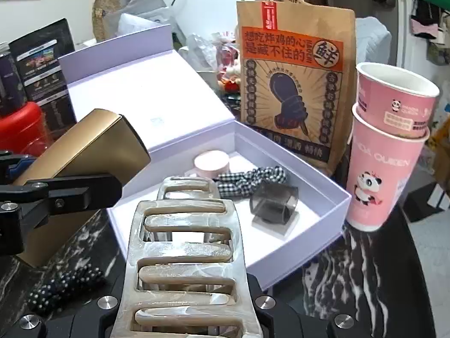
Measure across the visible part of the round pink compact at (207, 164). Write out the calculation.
Actual size: about 5.1 cm
Edges: (193, 164), (229, 164)
Size in the image = 229 - 193 = 36 px
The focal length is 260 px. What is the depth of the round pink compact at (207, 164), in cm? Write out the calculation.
Distance = focal length * actual size / size in the image = 260 * 5.1 / 36 = 36.8 cm
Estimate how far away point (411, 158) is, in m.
0.180
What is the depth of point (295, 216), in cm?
29.9
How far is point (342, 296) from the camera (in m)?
0.209
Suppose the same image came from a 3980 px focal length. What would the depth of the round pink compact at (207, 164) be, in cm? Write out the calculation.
Distance = focal length * actual size / size in the image = 3980 * 5.1 / 36 = 563.8 cm
